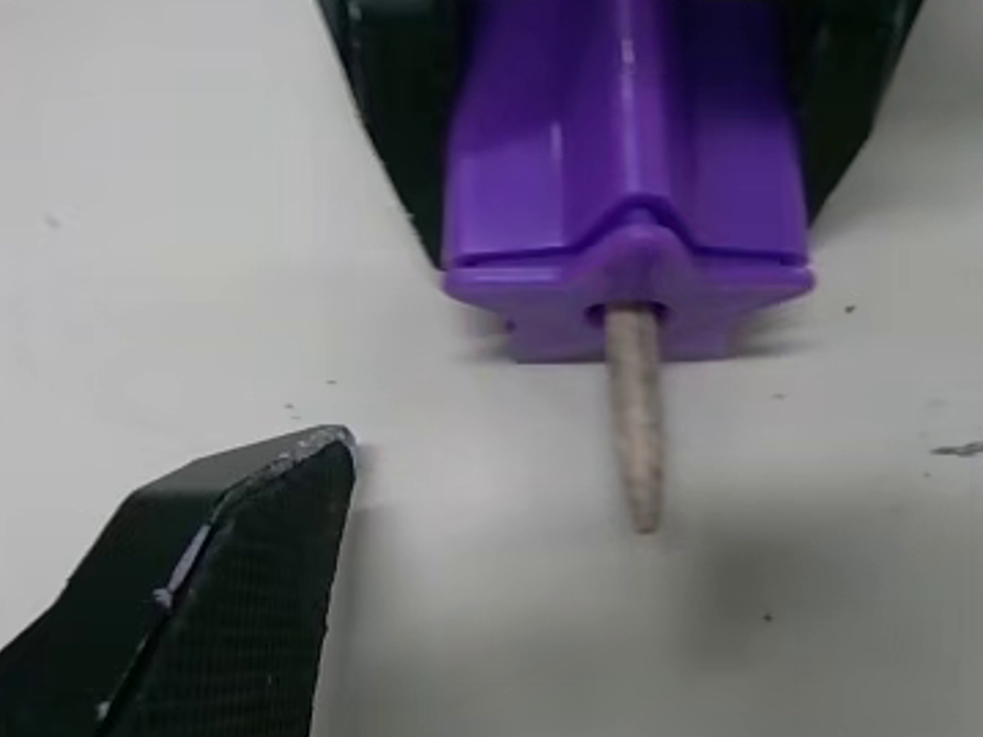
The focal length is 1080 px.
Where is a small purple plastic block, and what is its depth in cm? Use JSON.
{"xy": [622, 135], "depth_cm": 8.7}
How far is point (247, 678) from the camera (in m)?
0.075
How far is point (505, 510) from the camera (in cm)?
11.1
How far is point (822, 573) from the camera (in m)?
0.110
